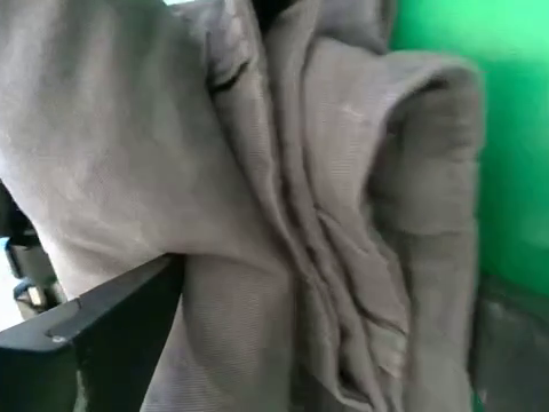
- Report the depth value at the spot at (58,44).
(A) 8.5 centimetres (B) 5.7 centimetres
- A
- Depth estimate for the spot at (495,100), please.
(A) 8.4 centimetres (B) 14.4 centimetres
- A
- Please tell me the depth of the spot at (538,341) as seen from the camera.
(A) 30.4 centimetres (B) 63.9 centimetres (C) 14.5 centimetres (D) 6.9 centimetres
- D
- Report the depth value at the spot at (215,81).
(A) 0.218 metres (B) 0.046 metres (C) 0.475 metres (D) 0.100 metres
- D
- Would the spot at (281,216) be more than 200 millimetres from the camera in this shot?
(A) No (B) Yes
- A
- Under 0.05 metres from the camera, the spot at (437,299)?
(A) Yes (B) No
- B
